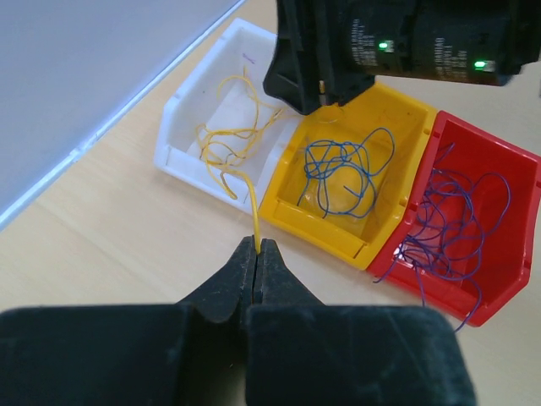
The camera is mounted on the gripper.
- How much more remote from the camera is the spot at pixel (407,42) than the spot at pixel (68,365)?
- 16.1 cm
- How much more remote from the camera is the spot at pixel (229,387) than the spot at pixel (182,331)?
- 2.9 cm
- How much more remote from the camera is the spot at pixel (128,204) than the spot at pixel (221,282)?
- 25.9 cm
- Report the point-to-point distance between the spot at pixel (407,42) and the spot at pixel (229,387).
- 20.2 cm
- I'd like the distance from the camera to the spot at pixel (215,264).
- 33.9 cm
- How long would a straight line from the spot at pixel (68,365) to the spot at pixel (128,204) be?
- 35.0 cm
